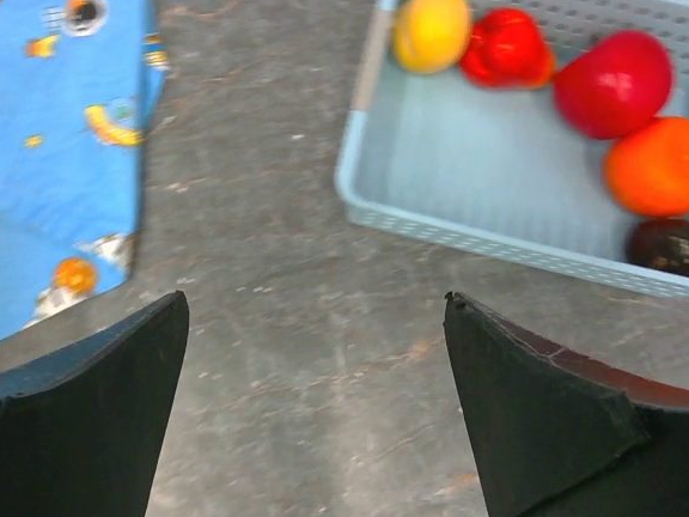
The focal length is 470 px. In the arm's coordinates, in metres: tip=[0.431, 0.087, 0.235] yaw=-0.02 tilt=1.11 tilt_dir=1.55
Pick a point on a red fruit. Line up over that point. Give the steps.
Red fruit: pixel (611, 91)
Going straight down, the gripper lands at: (312, 328)
Gap right in the picture ≈ 0.217 m
Gap up in the picture ≈ 0.167 m
Picture right, in the arm's axes = (cos(yaw), sin(yaw)) = (cos(-0.02), sin(-0.02)) = (1.000, -0.020)
Picture up, in the arm's axes = (-sin(yaw), cos(yaw)) = (0.020, 1.000)
Move = gap right × picture right + gap up × picture up = 0.217 × (1.000, -0.020) + 0.167 × (0.020, 1.000) = (0.220, 0.163) m
Target = tip + move = (0.431, 0.087) + (0.220, 0.163) = (0.651, 0.250) m
Length of the move = √(0.220² + 0.163²) = 0.274 m
Already lined up (within 0.02 m)? 0.274 ≥ 0.02, so no
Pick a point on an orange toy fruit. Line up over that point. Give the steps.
Orange toy fruit: pixel (653, 166)
Going straight down, the gripper lands at: (312, 328)
Gap right in the picture ≈ 0.251 m
Gap up in the picture ≈ 0.115 m
Picture right, in the arm's axes = (cos(yaw), sin(yaw)) = (cos(-0.02), sin(-0.02)) = (1.000, -0.020)
Picture up, in the arm's axes = (-sin(yaw), cos(yaw)) = (0.020, 1.000)
Move = gap right × picture right + gap up × picture up = 0.251 × (1.000, -0.020) + 0.115 × (0.020, 1.000) = (0.253, 0.110) m
Target = tip + move = (0.431, 0.087) + (0.253, 0.110) = (0.684, 0.197) m
Length of the move = √(0.253² + 0.110²) = 0.276 m
Already lined up (within 0.02 m)? 0.276 ≥ 0.02, so no
